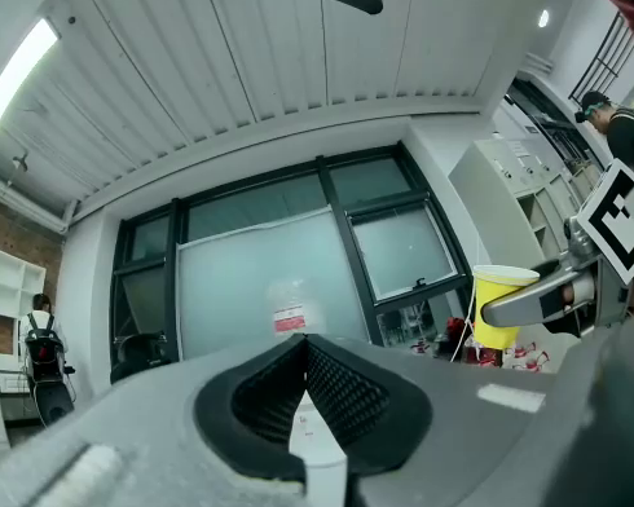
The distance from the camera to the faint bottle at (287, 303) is 0.90 meters.
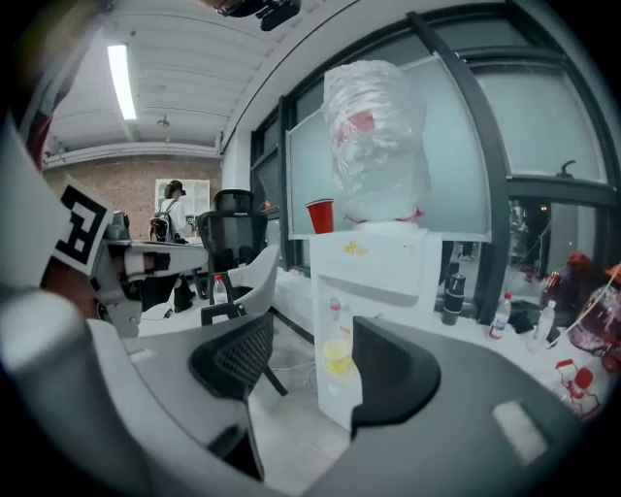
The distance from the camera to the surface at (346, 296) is 0.36 meters.
